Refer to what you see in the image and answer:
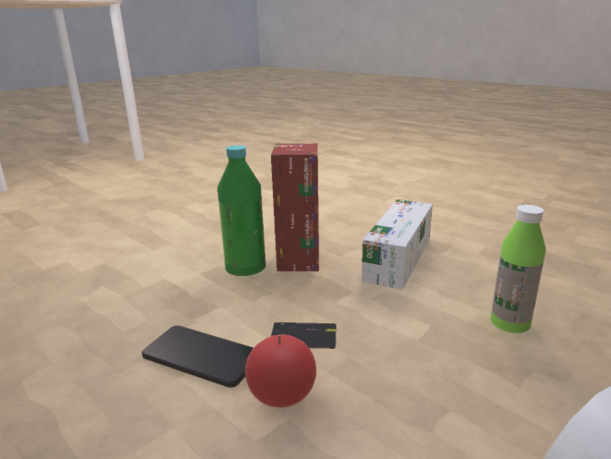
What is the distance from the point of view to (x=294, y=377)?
1.575 feet

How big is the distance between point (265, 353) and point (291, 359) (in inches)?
1.11

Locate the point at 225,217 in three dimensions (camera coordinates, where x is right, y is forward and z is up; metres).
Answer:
(-0.124, 0.748, 0.019)

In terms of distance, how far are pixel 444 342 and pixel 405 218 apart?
0.836 ft

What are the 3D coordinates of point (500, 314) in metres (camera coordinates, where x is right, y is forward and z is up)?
(0.259, 0.624, -0.113)

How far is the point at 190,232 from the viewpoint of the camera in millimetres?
951

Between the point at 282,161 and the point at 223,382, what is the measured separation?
0.332 metres

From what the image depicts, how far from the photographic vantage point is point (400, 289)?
0.730 m

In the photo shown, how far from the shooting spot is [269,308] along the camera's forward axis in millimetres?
692

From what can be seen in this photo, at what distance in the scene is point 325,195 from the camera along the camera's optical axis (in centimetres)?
113.8

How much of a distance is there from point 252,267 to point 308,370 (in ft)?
1.028

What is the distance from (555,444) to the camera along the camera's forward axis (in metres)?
0.248

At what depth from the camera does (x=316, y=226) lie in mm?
758

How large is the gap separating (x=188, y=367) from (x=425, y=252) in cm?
46.6

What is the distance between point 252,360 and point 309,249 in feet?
0.996

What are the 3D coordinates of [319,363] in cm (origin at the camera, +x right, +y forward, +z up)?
(1.7, 57.7, -16.3)

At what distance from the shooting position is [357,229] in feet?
3.113

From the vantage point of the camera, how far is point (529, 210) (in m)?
0.574
